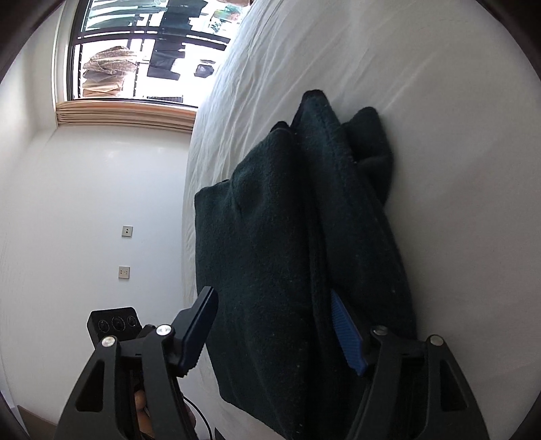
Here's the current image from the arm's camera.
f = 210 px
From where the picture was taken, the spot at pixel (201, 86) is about 248 cm away.
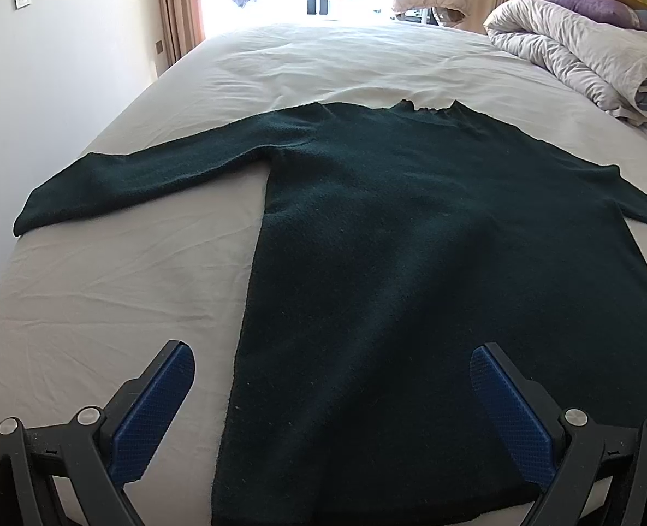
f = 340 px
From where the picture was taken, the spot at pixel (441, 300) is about 27 cm away.
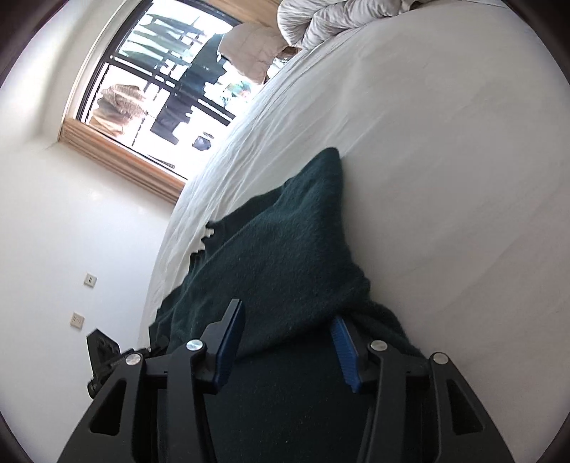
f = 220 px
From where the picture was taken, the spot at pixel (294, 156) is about 25 cm away.
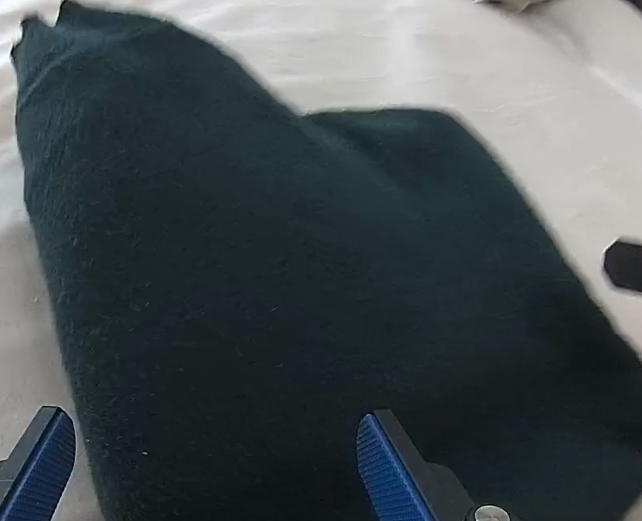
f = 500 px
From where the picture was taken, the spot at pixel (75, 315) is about 12 cm away.
